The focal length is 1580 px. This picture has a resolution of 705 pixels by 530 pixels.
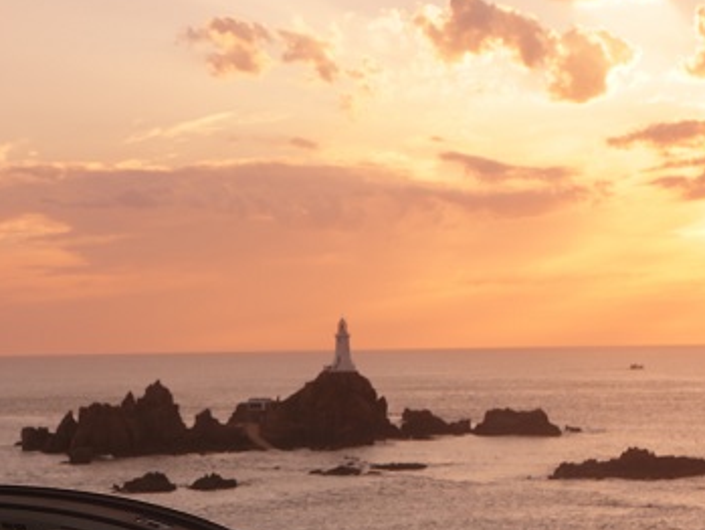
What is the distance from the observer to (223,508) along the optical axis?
69049 millimetres

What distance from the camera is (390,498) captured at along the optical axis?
78.3m

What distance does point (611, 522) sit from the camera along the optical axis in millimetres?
68606

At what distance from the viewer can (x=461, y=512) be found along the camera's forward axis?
72.8 metres

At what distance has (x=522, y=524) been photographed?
67155mm

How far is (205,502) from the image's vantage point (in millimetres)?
71951

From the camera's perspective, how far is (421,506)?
74.9 m

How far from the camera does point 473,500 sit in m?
79.4
